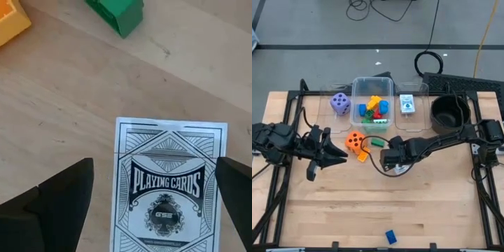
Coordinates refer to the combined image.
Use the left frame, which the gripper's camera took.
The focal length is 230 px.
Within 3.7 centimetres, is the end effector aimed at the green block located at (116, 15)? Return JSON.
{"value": false}

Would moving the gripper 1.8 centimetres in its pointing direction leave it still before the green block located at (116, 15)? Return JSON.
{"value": true}

